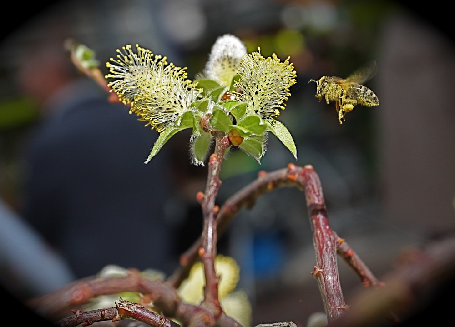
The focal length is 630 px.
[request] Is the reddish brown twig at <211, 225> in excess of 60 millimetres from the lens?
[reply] Yes
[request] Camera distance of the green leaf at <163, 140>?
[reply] 136 millimetres
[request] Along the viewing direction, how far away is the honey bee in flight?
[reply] 140 millimetres
